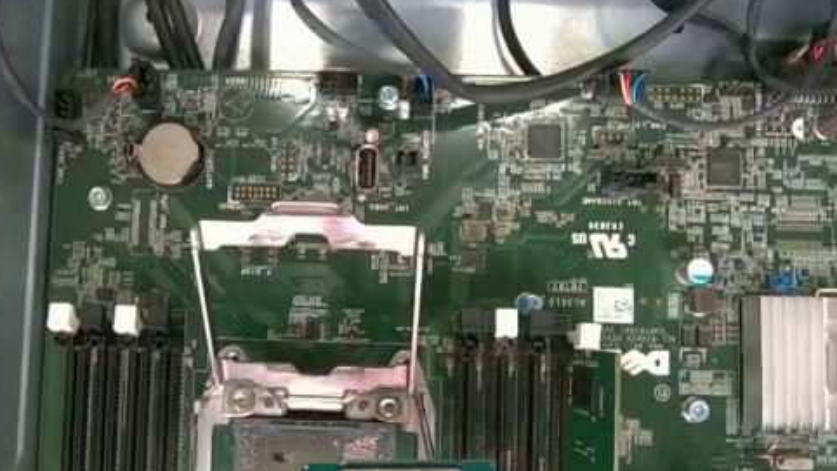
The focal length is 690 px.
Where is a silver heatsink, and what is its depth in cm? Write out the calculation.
Location: (822, 357)
Opposite edges: (823, 298), (823, 431)
Size in the image = 431 - 298 = 133 px
Real size ~ 4.0 cm
Distance from the camera = focal length * real size / size in the image = 690 * 4.0 / 133 = 20.8 cm
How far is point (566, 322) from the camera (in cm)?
22.1
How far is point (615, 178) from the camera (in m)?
0.215
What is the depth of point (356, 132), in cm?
22.7
